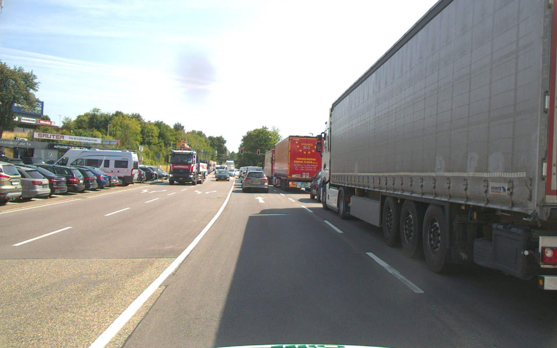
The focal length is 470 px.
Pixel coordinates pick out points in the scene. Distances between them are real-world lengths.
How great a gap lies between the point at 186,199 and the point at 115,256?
15548 mm

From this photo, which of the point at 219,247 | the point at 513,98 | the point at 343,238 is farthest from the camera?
the point at 343,238

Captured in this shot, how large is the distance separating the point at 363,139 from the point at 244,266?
5995mm

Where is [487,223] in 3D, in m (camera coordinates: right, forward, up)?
(2.87, 6.56, -0.70)

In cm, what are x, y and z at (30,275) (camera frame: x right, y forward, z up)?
(-376, 696, -148)

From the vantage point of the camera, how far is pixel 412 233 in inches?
341

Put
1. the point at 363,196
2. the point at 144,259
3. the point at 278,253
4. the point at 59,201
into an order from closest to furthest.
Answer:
the point at 144,259, the point at 278,253, the point at 363,196, the point at 59,201

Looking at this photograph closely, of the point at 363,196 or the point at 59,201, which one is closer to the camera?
the point at 363,196

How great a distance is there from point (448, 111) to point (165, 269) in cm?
484

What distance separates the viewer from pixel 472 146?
596 centimetres

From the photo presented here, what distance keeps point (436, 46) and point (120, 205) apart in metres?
15.9

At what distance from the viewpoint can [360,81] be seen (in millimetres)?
12700

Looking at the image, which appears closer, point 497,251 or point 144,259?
point 497,251

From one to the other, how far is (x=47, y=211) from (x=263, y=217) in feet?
26.3

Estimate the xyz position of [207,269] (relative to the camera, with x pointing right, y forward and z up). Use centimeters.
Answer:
(-119, 732, -147)

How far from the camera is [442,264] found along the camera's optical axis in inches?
276

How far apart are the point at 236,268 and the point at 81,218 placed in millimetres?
9283

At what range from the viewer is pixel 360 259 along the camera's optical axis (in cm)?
835

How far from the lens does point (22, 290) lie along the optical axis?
6.04m

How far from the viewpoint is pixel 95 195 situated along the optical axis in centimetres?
2649

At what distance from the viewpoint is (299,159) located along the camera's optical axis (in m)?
33.7

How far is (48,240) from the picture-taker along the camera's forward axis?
1021cm

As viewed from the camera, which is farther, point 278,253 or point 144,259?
point 278,253
